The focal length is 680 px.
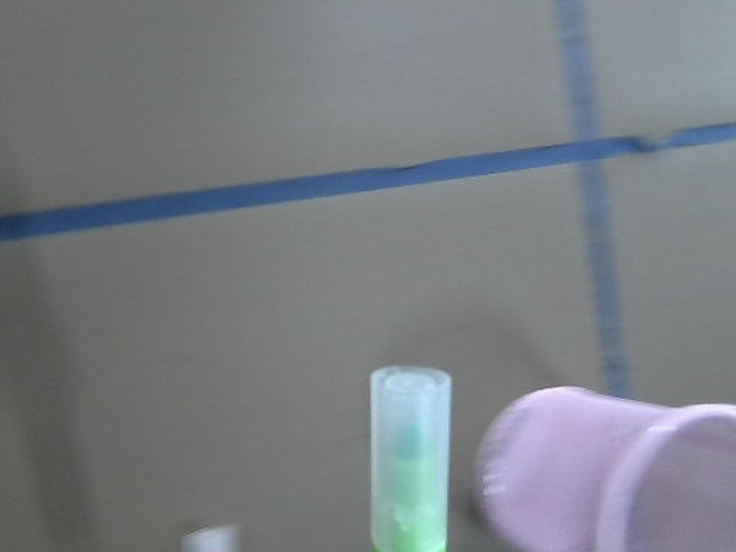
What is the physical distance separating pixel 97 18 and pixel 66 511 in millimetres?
212

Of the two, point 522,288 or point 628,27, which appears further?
point 628,27

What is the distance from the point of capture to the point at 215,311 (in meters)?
0.304

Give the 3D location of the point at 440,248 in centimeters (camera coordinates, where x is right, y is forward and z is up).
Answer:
(3.7, 34.4, 1.4)

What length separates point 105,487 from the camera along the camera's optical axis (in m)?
0.280

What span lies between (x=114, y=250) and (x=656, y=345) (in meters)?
0.290

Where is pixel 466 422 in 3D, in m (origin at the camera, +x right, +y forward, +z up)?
(0.049, 0.338, -0.073)

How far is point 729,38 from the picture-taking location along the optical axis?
42.7 centimetres

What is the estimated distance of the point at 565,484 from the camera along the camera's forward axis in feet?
0.979

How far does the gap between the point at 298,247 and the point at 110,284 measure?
0.085 meters

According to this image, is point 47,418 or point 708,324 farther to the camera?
point 708,324

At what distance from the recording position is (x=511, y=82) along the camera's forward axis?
37.0 cm

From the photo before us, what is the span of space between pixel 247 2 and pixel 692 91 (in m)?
0.267

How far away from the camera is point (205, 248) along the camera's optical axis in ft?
1.003

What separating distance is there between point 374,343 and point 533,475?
0.316 feet

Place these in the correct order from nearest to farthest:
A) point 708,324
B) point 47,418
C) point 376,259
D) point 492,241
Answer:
point 47,418, point 376,259, point 492,241, point 708,324

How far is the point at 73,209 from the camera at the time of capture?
289 mm

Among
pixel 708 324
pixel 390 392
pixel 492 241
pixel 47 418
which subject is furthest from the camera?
pixel 708 324

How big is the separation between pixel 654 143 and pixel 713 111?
51 mm

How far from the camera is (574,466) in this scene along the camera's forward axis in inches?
11.76

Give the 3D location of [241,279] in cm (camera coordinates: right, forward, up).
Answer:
(-5.8, 31.0, -0.2)

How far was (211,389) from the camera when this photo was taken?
0.299m

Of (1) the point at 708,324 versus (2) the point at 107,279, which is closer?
(2) the point at 107,279
